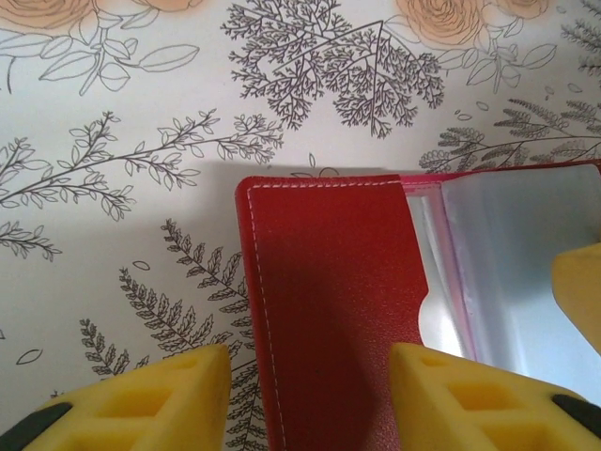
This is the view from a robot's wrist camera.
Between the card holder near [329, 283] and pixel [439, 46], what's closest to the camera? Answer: the card holder near [329, 283]
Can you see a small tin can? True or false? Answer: false
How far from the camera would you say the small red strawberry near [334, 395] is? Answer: I can't spot any small red strawberry.
